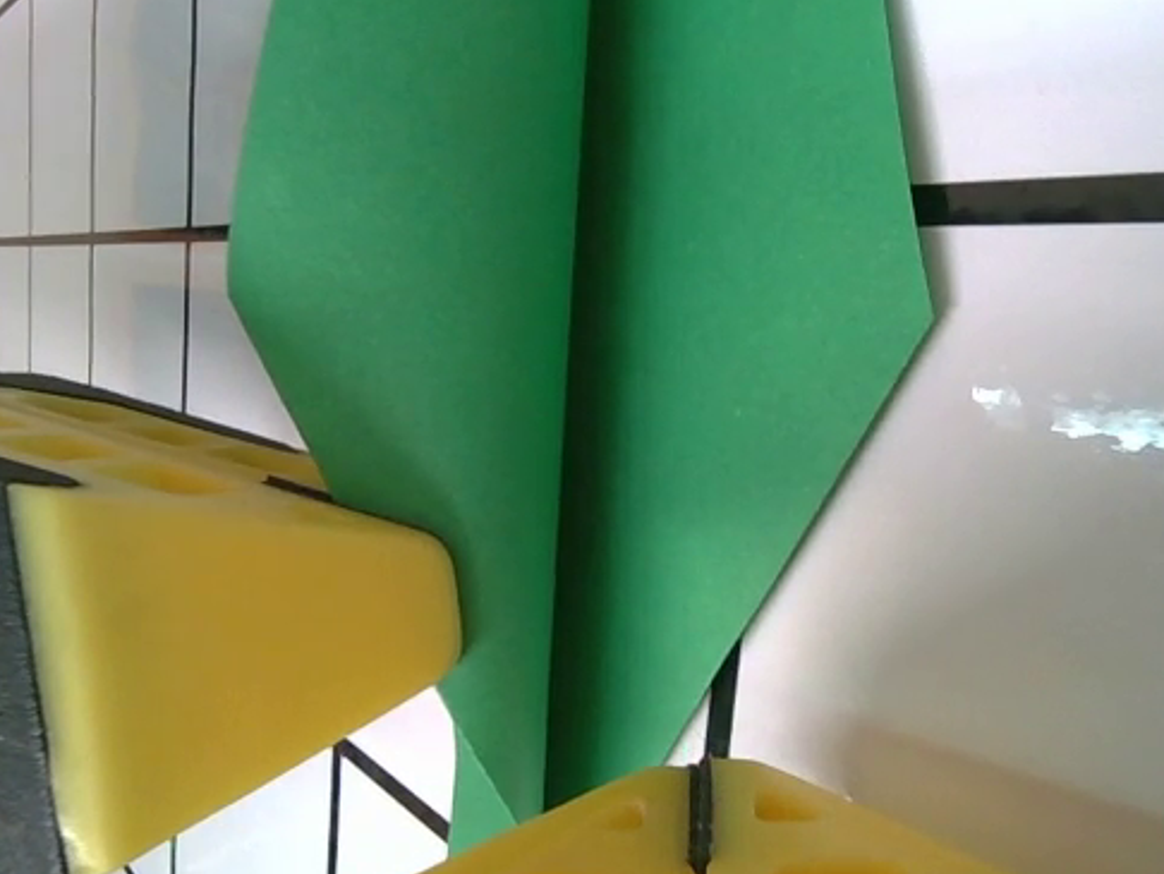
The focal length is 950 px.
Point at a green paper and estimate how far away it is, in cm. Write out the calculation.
Location: (743, 317)
Edge pixels: (276, 381), (923, 288)
Size in pixels = sqrt((923 - 276)^2 + (381 - 288)^2) = 654 px
Physical size ≈ 6.8 cm
Depth = focal length * physical size / size in pixels = 950 * 6.8 / 654 = 9.9 cm
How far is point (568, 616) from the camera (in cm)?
12.8
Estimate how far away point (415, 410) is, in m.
0.101
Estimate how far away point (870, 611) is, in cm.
9.7
